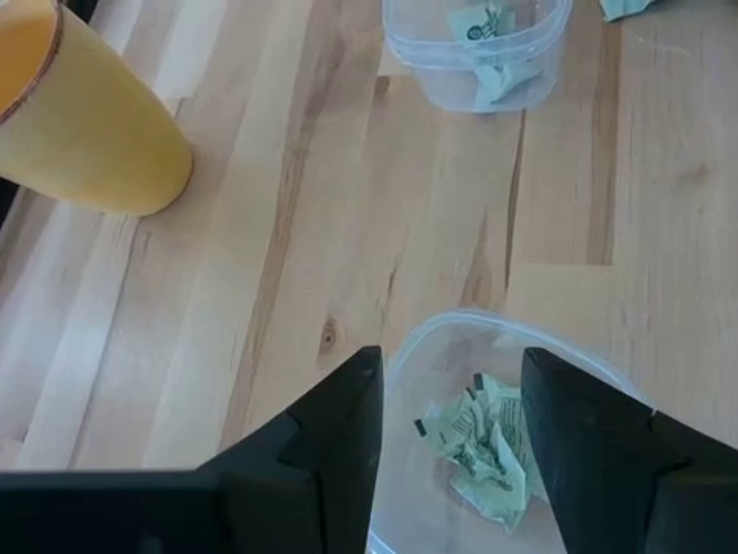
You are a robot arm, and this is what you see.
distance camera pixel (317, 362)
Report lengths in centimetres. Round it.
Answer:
24 cm.
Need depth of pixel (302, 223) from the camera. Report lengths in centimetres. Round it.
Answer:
27 cm.
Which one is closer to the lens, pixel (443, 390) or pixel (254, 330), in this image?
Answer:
Pixel (443, 390).
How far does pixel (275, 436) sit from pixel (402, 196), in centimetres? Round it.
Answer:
20 cm.
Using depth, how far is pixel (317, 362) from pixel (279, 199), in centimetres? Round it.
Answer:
10 cm.
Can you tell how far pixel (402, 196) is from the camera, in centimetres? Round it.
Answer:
26 cm.
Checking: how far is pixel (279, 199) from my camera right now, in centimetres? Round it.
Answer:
29 cm.
